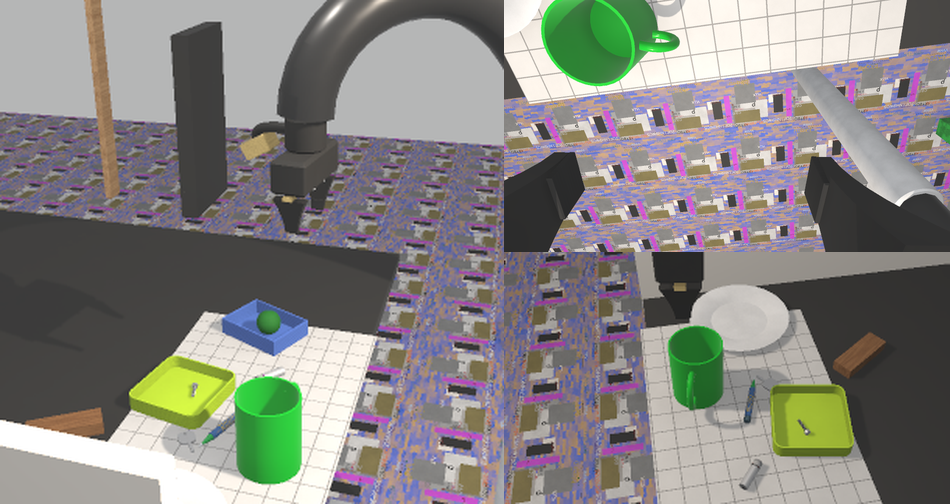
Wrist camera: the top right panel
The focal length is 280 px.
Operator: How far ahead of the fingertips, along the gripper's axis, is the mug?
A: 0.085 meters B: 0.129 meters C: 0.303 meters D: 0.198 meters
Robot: C
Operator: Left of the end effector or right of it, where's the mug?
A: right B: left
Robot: B
